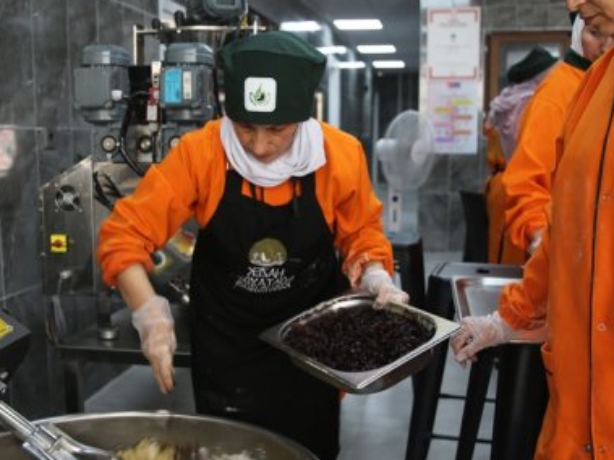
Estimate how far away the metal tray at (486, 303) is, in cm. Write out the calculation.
Opposite edges: (452, 297), (544, 334)
Physical size ≈ 28.4 cm
Size in pixels = √((544 - 452)² + (334 - 297)²) = 99 px
Focal length ≈ 770 px
Depth = focal length × physical size / size in pixels = 770 × 28.4 / 99 = 220.9 cm
